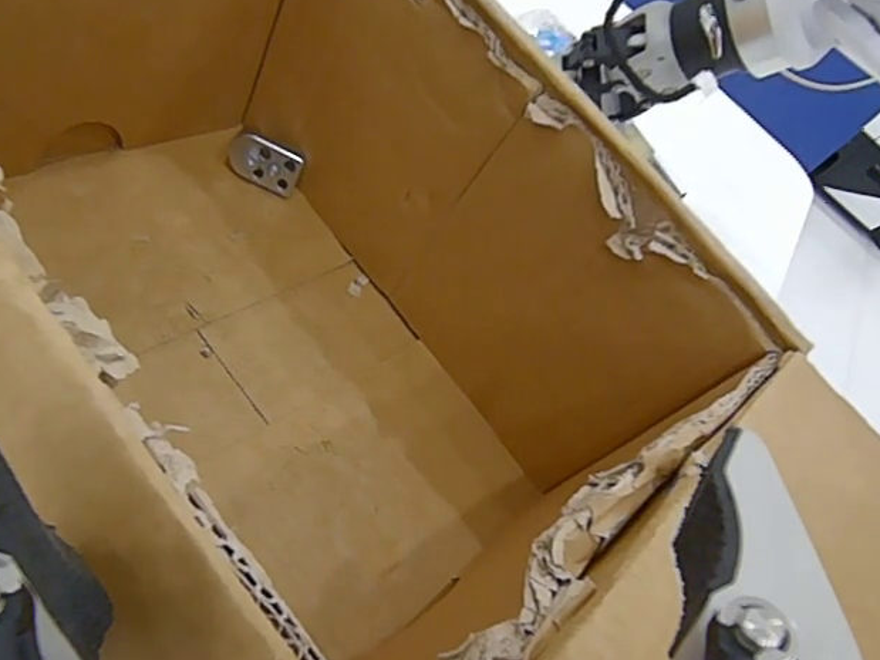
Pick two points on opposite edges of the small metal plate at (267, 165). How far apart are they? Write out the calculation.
Actual size ≈ 4.7 cm
Edge pixels: (228, 147), (299, 180)
Size in pixels = √((299 − 228)² + (180 − 147)²) = 78 px
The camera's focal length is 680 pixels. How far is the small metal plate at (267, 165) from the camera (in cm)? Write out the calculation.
Depth = focal length × actual size ÷ size in pixels = 680 × 4.7 ÷ 78 = 41.0 cm
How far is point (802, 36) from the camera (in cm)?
38.9
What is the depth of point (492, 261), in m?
0.36
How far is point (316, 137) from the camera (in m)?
0.40
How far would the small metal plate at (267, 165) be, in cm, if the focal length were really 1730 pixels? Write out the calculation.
Depth = focal length × actual size ÷ size in pixels = 1730 × 4.7 ÷ 78 = 104.2 cm
